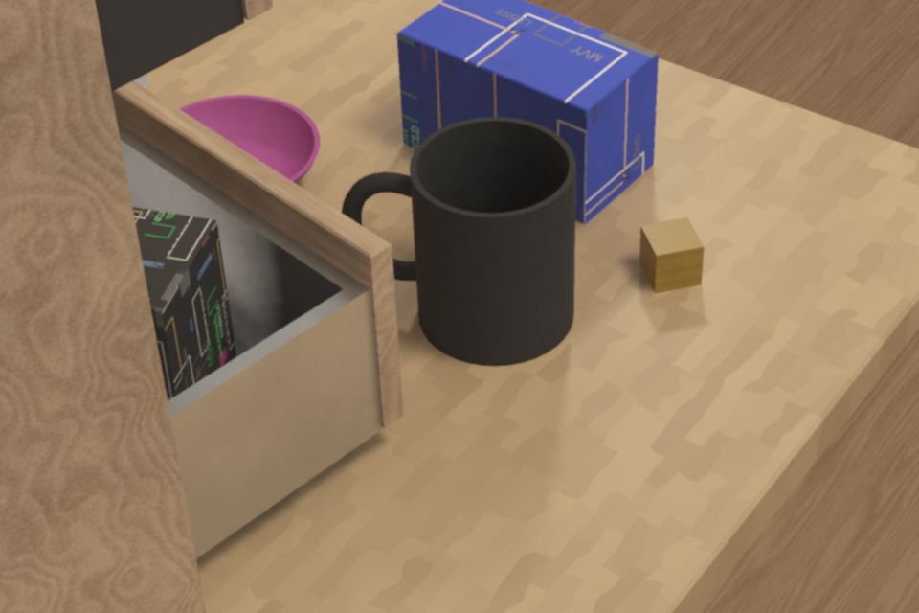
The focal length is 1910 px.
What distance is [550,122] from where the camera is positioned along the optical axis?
970 millimetres

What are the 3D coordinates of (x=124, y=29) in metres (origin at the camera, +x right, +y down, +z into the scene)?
(-0.113, -0.094, 0.645)

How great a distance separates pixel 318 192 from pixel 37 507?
0.37m

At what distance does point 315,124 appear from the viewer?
103.6cm

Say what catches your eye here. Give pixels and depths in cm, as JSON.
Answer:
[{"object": "block", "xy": [671, 255], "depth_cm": 94.1}, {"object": "mug", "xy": [487, 260], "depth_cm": 87.5}]

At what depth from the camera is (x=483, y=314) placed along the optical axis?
2.944 ft

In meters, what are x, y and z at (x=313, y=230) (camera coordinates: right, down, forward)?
(-0.063, -0.033, 0.822)

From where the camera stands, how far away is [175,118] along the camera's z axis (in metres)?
0.88

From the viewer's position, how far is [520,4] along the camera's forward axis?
40.35 inches

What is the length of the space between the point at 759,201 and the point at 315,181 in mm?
239

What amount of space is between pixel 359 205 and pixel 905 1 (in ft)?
6.95

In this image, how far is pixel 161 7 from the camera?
0.65 m

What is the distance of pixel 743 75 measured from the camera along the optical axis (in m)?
2.73

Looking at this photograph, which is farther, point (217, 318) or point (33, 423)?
point (217, 318)

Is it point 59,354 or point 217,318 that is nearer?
point 59,354

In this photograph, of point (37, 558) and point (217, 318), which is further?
point (217, 318)

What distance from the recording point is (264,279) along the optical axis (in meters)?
0.86

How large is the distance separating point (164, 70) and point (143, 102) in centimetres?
23.7
